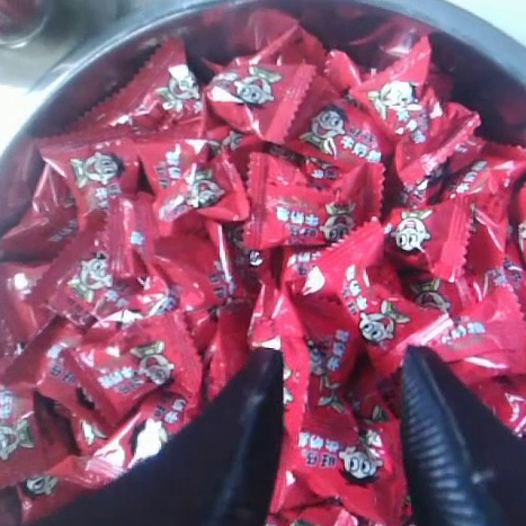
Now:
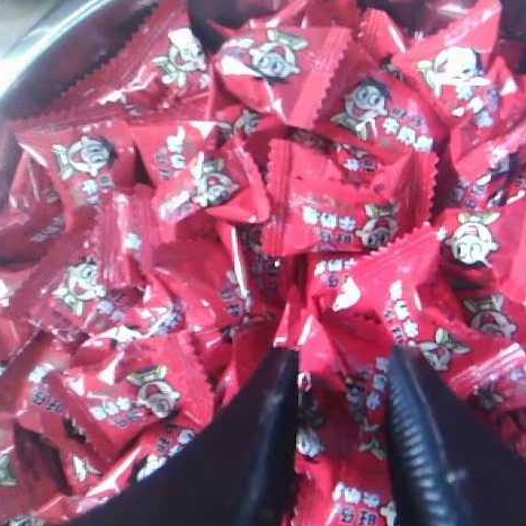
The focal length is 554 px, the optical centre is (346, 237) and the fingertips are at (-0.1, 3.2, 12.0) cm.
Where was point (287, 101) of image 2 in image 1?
[264, 122]
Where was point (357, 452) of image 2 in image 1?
[318, 403]
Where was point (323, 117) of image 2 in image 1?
[293, 135]
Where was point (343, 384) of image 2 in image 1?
[307, 348]
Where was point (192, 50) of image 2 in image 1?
[188, 82]
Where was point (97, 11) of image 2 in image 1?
[111, 50]
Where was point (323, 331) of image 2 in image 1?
[293, 309]
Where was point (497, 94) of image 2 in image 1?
[427, 116]
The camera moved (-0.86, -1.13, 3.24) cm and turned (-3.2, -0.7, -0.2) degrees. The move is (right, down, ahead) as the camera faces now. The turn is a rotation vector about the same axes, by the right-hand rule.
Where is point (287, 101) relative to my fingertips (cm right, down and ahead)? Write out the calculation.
Same point in image 1: (264, 122)
Lens distortion: small
Without the rotation = (264, 122) rotated by (3.2, 0.7, 0.2) degrees = (270, 89)
Shift in x = 270 - 287 = -17 px
Pixels from centre = 270 - 346 = -76 px
Depth = (focal length * move right - pixels from centre * move ahead) / shift = (554 * (-0.86) - (-76) * 3.24) / (-17) = (-476.44 - (-246.24)) / (-17) = -230.2 / (-17) = 13.5 cm
Right of the camera = (x - centre x) * depth / focal length = (287 - 346) * 13.5 / 554 = -1.4 cm
Down from the camera = (y - centre y) * depth / focal length = (101 - 237) * 13.5 / 554 = -3.3 cm
Offset = (right, down, depth) - fingertips = (-1.4, -3.3, 13.5) - (-0.1, 3.2, 12.0) = (-1.3, -6.5, 1.5) cm
Between the fingers? no
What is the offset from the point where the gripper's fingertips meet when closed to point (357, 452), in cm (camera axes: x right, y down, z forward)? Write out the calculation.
Same point in image 1: (318, 403)
Lens distortion: small
Without the rotation = (318, 403) rotated by (3.2, 0.7, 0.2) degrees = (325, 370)
Shift in y = 370 - 452 = -82 px
Pixels from centre = 370 - 237 = 133 px
Depth = (focal length * move down - pixels from centre * move ahead) / shift = (554 * (-1.13) - 133 * 3.24) / (-82) = (-626.02 - 430.92) / (-82) = -1056.94 / (-82) = 12.9 cm
Right of the camera = (x - centre x) * depth / focal length = (357 - 346) * 12.9 / 554 = 0.3 cm
Down from the camera = (y - centre y) * depth / focal length = (452 - 237) * 12.9 / 554 = 5.0 cm
Offset = (right, down, depth) - fingertips = (0.3, 5.0, 12.9) - (-0.1, 3.2, 12.0) = (0.4, 1.8, 0.9) cm
Between the fingers? no
